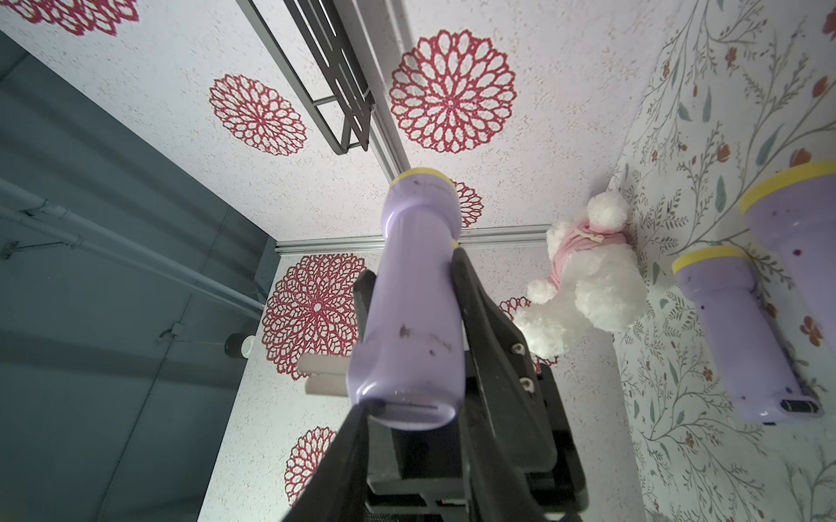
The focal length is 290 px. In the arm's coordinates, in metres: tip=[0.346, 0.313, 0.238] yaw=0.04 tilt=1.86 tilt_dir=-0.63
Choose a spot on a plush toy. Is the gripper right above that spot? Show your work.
Plush toy: at (593, 292)
Going straight down, the gripper lands at: (432, 424)
Error right in the image ~ 0.306 m
Error up in the image ~ -0.056 m, after correcting for the viewing angle (in raw pixels, the point is above the landing spot)
Image right, in the arm's axes = (cos(yaw), sin(yaw)) = (cos(0.04), sin(0.04)) = (0.999, 0.040)
Image up, in the arm's axes = (-sin(yaw), cos(yaw)) = (-0.040, 0.999)
Move = error right * image right + error up * image up = 0.306 * (0.999, 0.040) + (-0.056) * (-0.040, 0.999) = (0.308, -0.044) m
New position = tip + move = (0.346, 0.313) + (0.308, -0.044) = (0.654, 0.269) m
Distance to move = sqrt(0.308**2 + (-0.044)**2) = 0.311 m
Lined up (within 0.02 m)? 0.311 >= 0.02, so no
